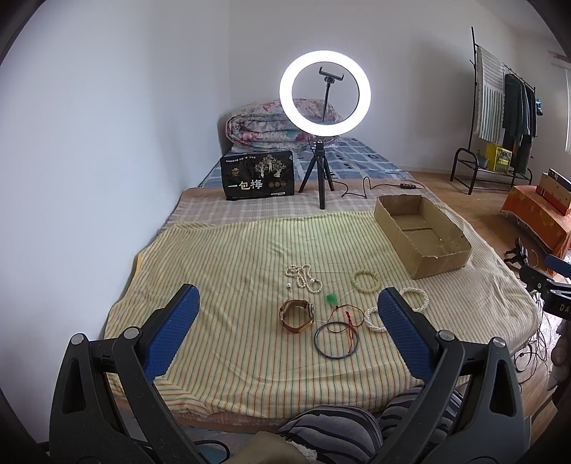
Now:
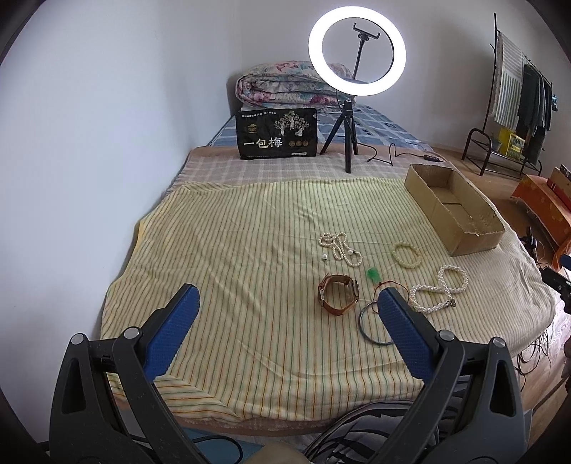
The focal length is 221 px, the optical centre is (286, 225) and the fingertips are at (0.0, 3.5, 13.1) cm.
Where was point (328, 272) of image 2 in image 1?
[290, 298]
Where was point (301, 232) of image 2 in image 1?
[271, 265]
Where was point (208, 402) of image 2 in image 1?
[186, 397]
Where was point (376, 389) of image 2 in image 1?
[325, 395]
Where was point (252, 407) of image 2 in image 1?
[218, 402]
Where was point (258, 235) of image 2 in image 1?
[235, 267]
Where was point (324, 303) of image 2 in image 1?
[283, 323]
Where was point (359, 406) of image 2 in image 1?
[309, 409]
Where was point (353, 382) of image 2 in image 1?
[304, 388]
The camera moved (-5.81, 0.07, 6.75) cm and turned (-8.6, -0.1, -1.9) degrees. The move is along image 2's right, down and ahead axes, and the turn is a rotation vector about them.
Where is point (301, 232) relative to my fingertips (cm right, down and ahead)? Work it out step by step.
Same point in image 1: (271, 265)
Lens distortion: small
With the camera's turn undone = (271, 265) rotated by (8.6, 0.1, 1.9) degrees = (271, 231)
Disparity in x = 271 − 301 = -30 px
Pixels from centre = 271 − 286 = -15 px
Depth = (focal length × move right − pixels from centre × move ahead) ÷ disparity = (221 × (-5.81) − (-15) × 6.75) ÷ (-30) = (-1284.01 − (-101.25)) ÷ (-30) = -1182.76 ÷ (-30) = 39.4 cm
Right of the camera = (x − centre x) × depth ÷ focal length = (301 − 286) × 39.4 ÷ 221 = 2.7 cm
Down from the camera = (y − centre y) × depth ÷ focal length = (232 − 225) × 39.4 ÷ 221 = 1.2 cm
From the fingertips = (right, down, depth) − fingertips = (2.7, 1.2, 39.4) − (0.0, 3.5, 13.1) = (2.7, -2.3, 26.3) cm
Between the fingers? no
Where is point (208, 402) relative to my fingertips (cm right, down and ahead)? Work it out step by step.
Same point in image 1: (186, 397)
Lens distortion: too large to triangulate
Depth ≈ 17.2 cm
Right of the camera ≈ -8.5 cm
Down from the camera ≈ 19.4 cm
From the fingertips = (right, down, depth) − fingertips = (-8.5, 19.4, 17.2) − (0.0, 3.5, 13.1) = (-8.5, 15.9, 4.1) cm
Between the fingers? no
